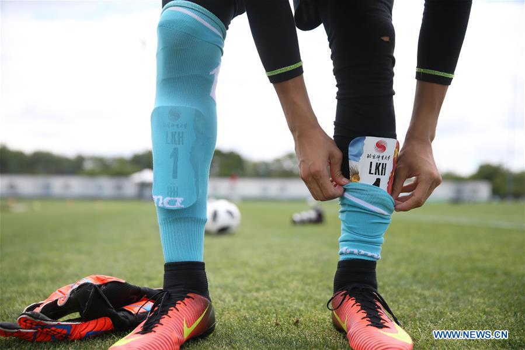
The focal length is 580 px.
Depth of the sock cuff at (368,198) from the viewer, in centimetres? 103.7 cm
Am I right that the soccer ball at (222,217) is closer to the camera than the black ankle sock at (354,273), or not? No
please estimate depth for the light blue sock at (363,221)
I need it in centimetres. 104.2 cm
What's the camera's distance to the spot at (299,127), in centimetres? 99.0 cm
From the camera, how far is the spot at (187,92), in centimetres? 107.5 cm
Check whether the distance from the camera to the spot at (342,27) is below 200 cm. Yes
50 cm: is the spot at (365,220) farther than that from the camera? Yes
